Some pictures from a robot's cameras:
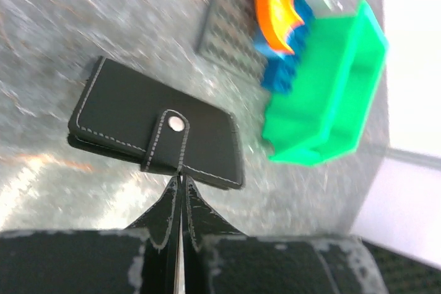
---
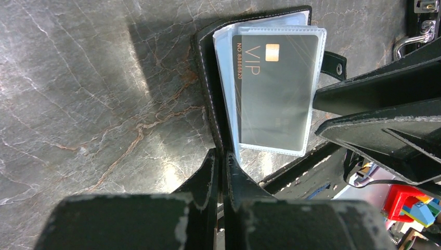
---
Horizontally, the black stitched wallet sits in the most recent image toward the right.
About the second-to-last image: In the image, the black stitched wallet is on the left.
